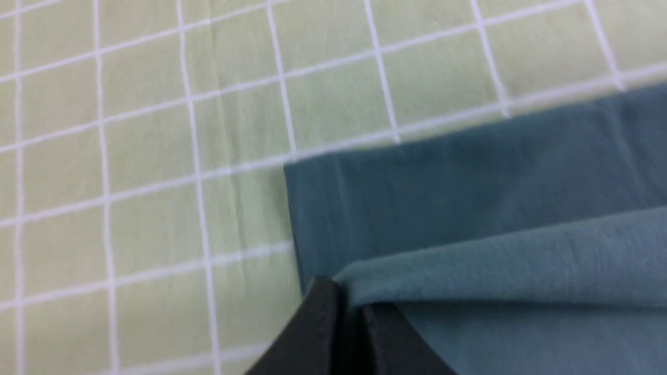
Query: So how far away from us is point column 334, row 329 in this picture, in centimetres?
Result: 9.2
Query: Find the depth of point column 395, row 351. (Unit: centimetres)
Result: 8.1
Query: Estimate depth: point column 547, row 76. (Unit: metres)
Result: 0.195
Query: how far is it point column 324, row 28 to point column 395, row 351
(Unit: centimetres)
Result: 17.4
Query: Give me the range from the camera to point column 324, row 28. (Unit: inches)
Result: 8.6
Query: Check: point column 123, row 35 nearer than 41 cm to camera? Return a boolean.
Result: true
